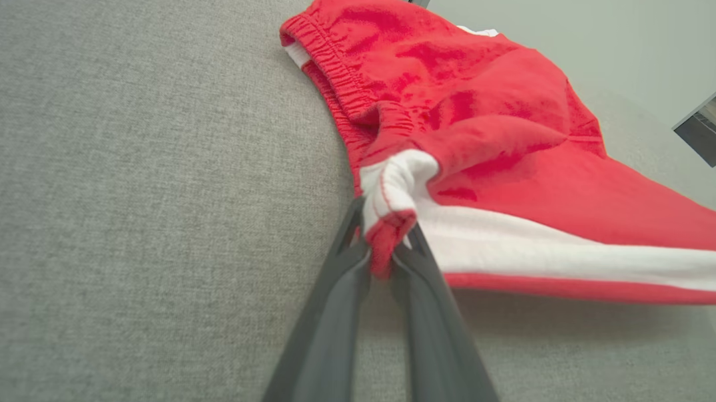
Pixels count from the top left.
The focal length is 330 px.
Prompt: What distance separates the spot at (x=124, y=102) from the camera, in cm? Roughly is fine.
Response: 15

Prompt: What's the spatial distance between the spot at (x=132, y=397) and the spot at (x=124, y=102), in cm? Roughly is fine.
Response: 12

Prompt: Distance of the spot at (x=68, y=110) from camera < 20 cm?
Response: yes

